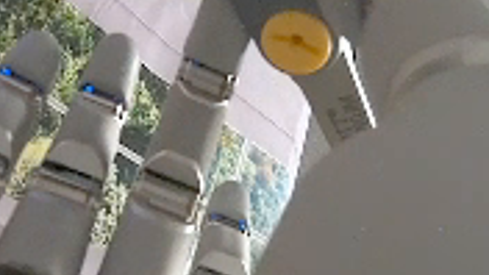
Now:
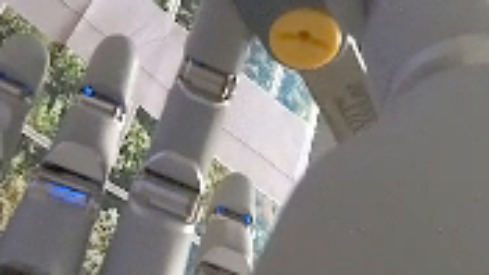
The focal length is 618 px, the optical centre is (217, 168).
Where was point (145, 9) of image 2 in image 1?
out of view
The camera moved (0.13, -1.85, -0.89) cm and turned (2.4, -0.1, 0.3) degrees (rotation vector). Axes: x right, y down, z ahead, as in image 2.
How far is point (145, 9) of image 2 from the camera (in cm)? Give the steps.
Match in image 1: out of view, so can't triangulate
Estimated depth ≈ 85.7 cm
